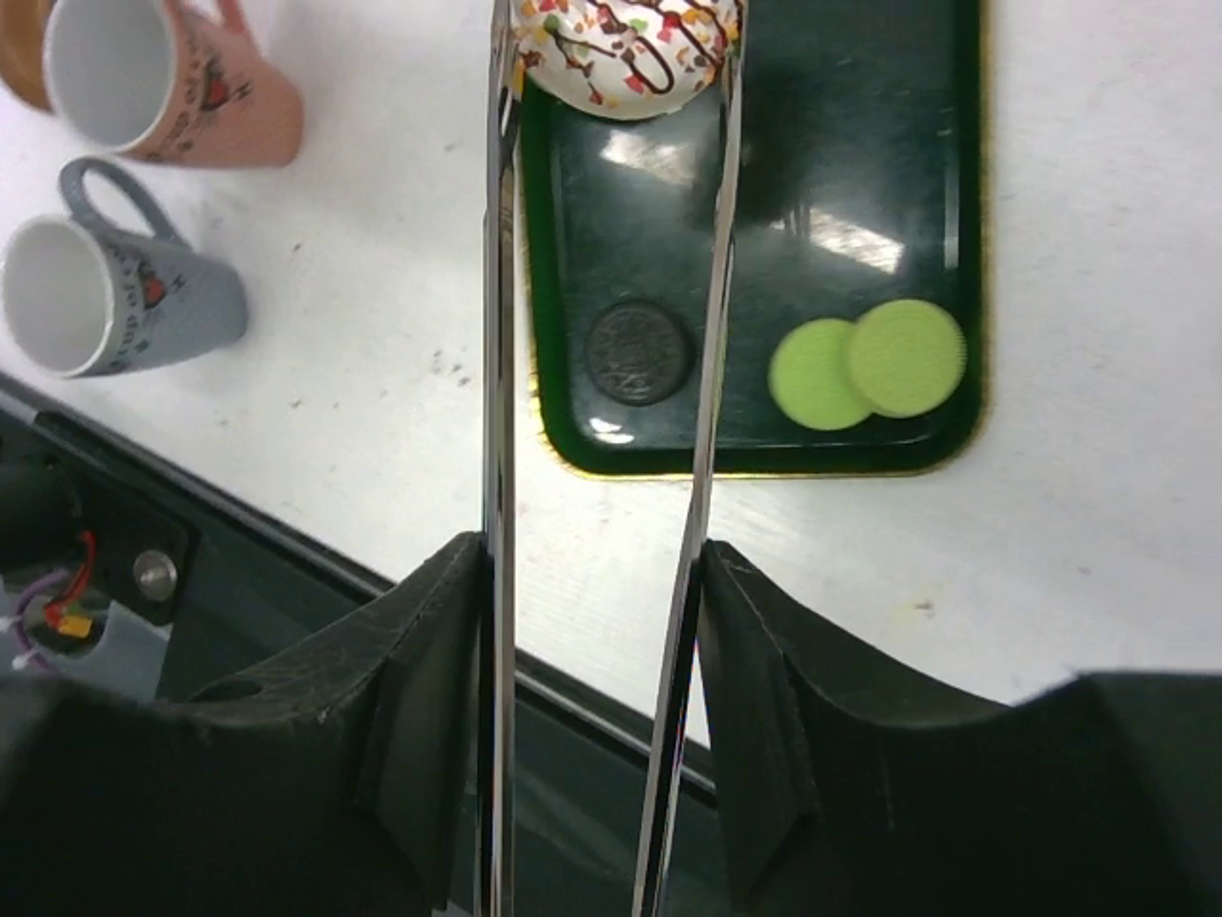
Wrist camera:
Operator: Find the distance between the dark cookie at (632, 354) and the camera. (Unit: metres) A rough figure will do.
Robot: 0.32 metres
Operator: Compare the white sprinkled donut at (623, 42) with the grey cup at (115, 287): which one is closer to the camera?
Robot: The white sprinkled donut
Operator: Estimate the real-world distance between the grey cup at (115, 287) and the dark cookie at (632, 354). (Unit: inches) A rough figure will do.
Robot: 9 inches
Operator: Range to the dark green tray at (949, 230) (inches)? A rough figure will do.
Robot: 11 inches
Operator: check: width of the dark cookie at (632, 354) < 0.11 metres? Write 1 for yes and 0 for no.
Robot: 1
